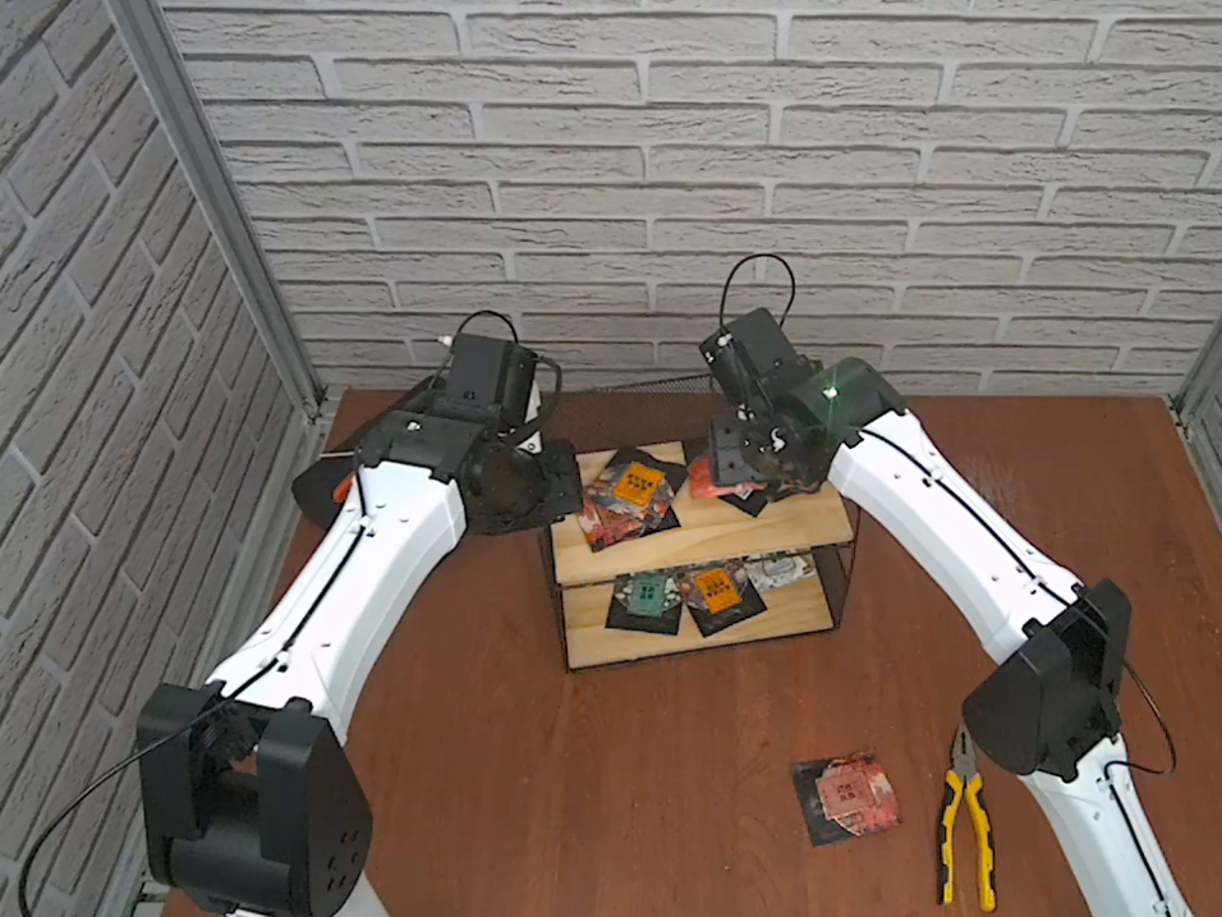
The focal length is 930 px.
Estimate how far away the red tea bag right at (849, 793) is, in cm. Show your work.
Edge pixels: (804, 806), (894, 780)
Actual span ≈ 9.1 cm
Span in pixels = √((894 − 804)² + (806 − 780)²) = 94 px
Distance from the camera = focal length × actual span ÷ span in pixels = 930 × 9.1 ÷ 94 = 90.0 cm
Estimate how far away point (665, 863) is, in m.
0.854
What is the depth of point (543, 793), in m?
0.899
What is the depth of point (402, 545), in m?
0.540
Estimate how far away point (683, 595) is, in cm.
101.1
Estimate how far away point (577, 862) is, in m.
0.856
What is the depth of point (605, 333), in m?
1.193
